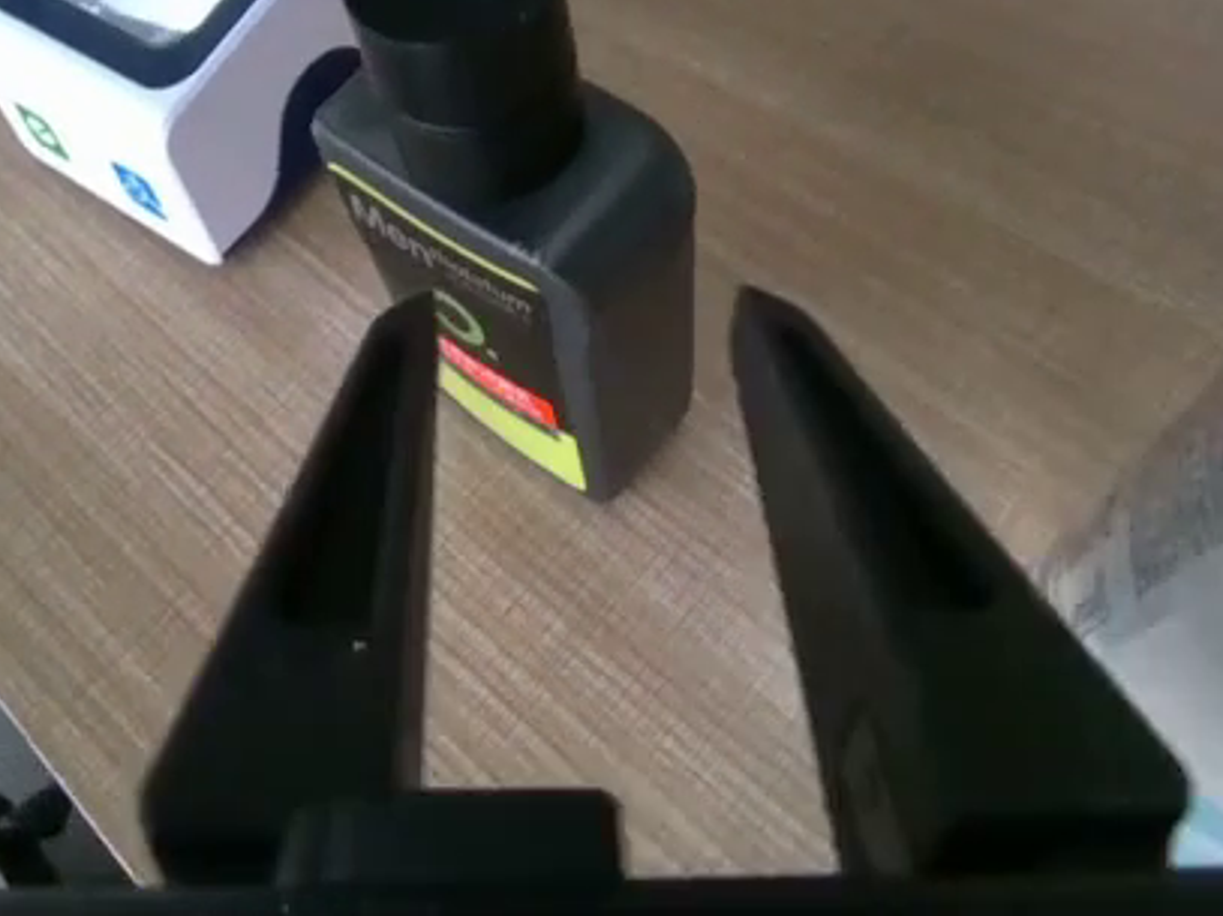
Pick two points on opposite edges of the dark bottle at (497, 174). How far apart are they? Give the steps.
Real size ≈ 5.5 cm
Opposite edges: (371, 245), (625, 103)
Size in the image = √((625 − 371)² + (245 − 103)²) = 291 px
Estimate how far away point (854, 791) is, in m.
0.084
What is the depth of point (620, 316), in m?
0.170
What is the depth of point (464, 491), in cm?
24.3
